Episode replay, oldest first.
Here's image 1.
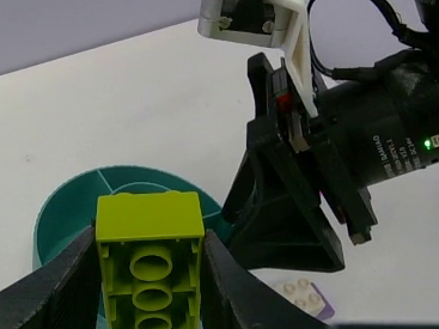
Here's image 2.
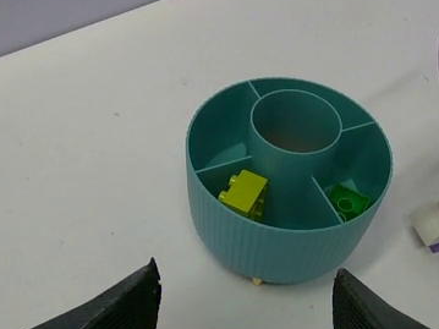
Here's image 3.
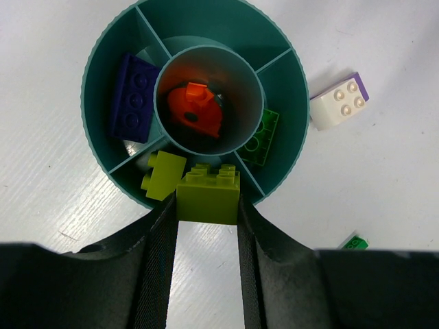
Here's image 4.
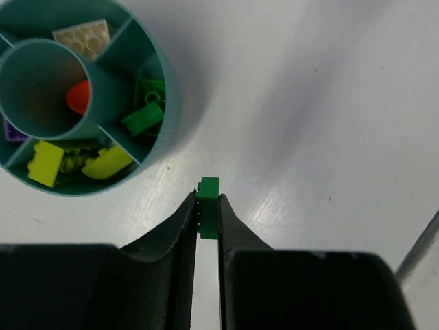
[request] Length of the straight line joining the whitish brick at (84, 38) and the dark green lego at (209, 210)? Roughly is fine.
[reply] Roughly 19 cm
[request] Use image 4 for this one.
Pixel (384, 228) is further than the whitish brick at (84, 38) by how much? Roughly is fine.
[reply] Roughly 7 cm
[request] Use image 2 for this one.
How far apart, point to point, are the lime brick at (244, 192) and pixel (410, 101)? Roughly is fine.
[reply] Roughly 30 cm
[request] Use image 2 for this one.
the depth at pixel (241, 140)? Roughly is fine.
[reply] Roughly 44 cm
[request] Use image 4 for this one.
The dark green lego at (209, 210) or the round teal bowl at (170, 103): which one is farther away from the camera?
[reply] The round teal bowl
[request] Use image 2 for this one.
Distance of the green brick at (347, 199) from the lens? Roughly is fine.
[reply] Roughly 37 cm
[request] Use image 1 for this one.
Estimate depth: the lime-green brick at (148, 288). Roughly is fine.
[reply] Roughly 14 cm
